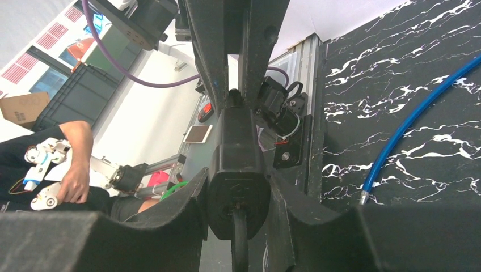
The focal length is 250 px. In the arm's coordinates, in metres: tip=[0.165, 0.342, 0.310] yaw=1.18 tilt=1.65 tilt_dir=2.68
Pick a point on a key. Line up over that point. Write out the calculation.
Key: pixel (239, 238)
Going straight down, the gripper lands: below the image
Gap right in the image ≈ 0.018 m
Gap up in the image ≈ -0.053 m (measured parallel to the ground, though from here the point appears above the landing spot)
Image right, in the arm's axes = (cos(yaw), sin(yaw)) = (cos(1.18), sin(1.18)) = (0.381, 0.925)
Image up, in the arm's axes = (-sin(yaw), cos(yaw)) = (-0.925, 0.381)
Move = gap right × image right + gap up × image up = 0.018 × (0.381, 0.925) + (-0.053) × (-0.925, 0.381) = (0.056, -0.004) m
New position = tip + move = (0.165, 0.342) + (0.056, -0.004) = (0.221, 0.338) m
Length of the move = √(0.056² + (-0.004)²) = 0.056 m
Lined up to begin with (within 0.02 m)? 0.056 ≥ 0.02, so no
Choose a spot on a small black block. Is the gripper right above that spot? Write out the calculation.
Small black block: pixel (237, 170)
Going straight down, the gripper lands: below the image
Gap right in the image ≈ 0.027 m
Gap up in the image ≈ -0.031 m (measured parallel to the ground, though from here the point appears above the landing spot)
Image right, in the arm's axes = (cos(yaw), sin(yaw)) = (cos(1.18), sin(1.18)) = (0.381, 0.925)
Image up, in the arm's axes = (-sin(yaw), cos(yaw)) = (-0.925, 0.381)
Move = gap right × image right + gap up × image up = 0.027 × (0.381, 0.925) + (-0.031) × (-0.925, 0.381) = (0.039, 0.013) m
New position = tip + move = (0.165, 0.342) + (0.039, 0.013) = (0.204, 0.355) m
Length of the move = √(0.039² + 0.013²) = 0.041 m
Lined up (within 0.02 m)? 0.041 ≥ 0.02, so no
